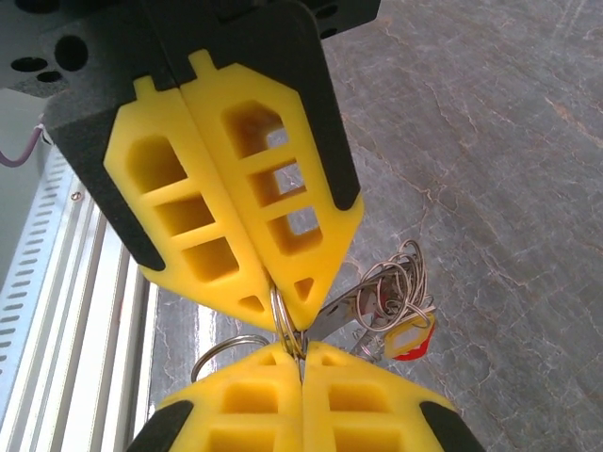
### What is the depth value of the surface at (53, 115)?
Roughly 6.7 cm.

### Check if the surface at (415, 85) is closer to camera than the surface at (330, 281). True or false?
False

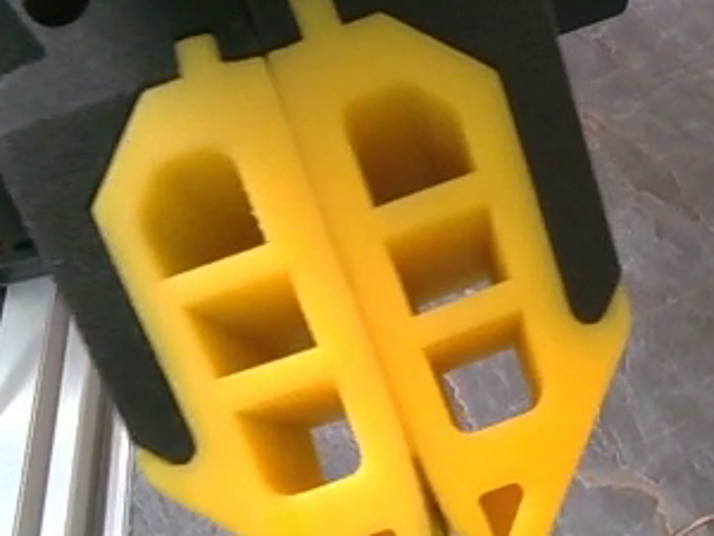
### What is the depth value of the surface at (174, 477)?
Roughly 9.3 cm.

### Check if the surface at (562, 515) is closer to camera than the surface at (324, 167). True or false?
False

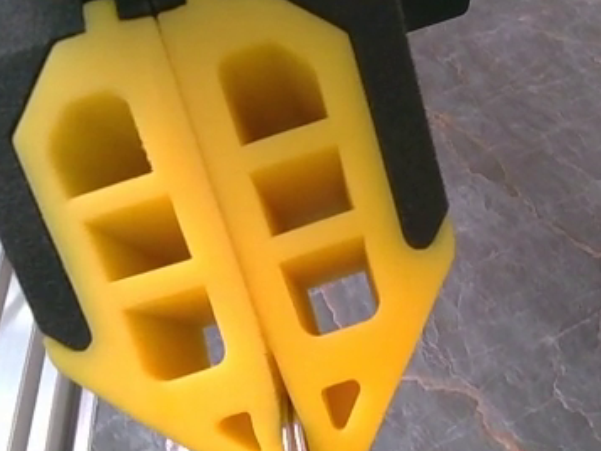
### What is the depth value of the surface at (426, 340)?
Roughly 28.4 cm.

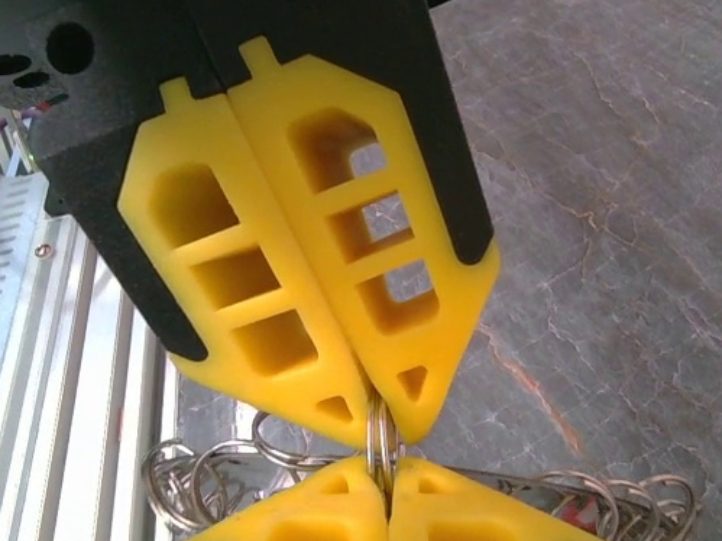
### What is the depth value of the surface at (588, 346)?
Roughly 27.4 cm.

